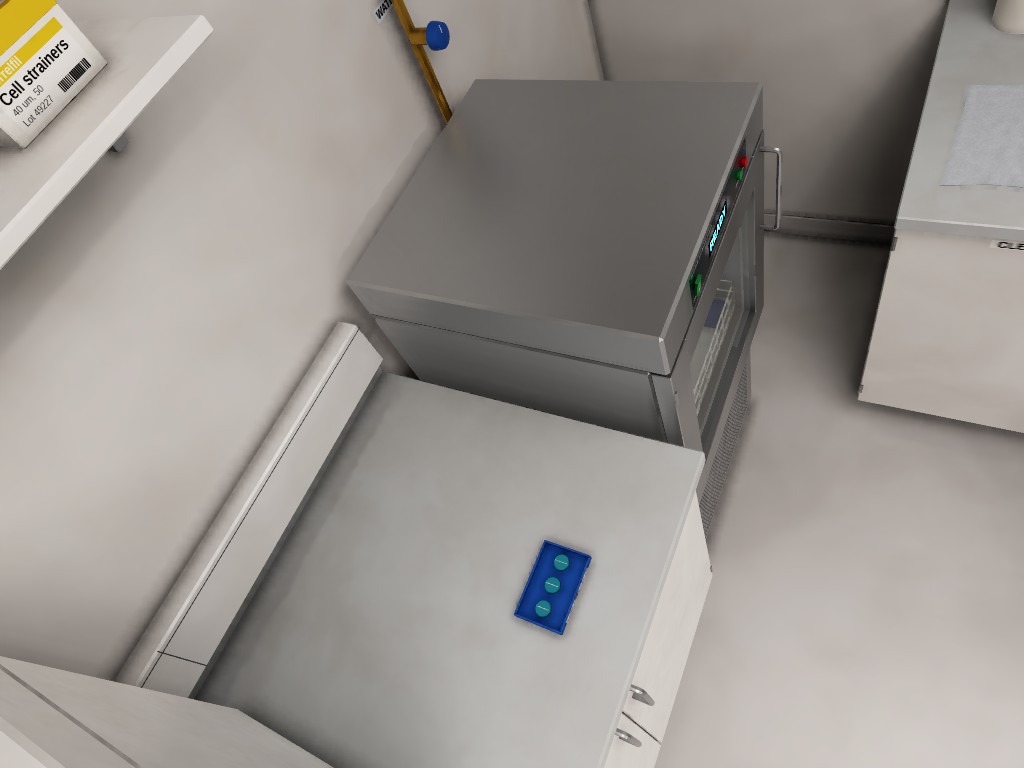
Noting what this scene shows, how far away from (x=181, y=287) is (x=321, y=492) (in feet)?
1.745

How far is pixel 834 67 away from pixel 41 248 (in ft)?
6.540

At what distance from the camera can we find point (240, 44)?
1097 millimetres

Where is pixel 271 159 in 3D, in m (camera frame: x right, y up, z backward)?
(-0.417, 0.389, -1.196)

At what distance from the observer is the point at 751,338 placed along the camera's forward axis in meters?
1.767

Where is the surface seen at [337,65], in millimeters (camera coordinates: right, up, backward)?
(-324, 592, -1282)

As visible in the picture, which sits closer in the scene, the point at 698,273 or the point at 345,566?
the point at 698,273

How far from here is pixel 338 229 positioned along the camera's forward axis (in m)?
1.373

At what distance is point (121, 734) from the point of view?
76.6cm

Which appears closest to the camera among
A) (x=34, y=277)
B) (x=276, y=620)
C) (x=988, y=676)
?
(x=34, y=277)

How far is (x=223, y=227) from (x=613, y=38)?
1540 millimetres

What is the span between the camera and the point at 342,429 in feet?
4.705

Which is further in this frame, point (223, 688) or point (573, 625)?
point (223, 688)

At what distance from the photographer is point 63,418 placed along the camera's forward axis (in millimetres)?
976

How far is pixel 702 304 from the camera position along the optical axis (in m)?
1.218

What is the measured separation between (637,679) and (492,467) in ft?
1.573

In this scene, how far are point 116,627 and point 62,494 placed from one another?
0.874ft

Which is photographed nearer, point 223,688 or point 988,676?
point 223,688

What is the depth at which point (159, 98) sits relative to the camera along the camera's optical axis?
1001 millimetres

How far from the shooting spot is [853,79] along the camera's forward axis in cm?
196.5

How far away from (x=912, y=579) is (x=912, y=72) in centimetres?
137.2

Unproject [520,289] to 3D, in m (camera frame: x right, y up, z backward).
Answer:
(0.015, 0.162, -1.186)

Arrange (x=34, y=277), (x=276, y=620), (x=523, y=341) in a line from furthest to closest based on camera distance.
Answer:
(x=276, y=620) → (x=523, y=341) → (x=34, y=277)
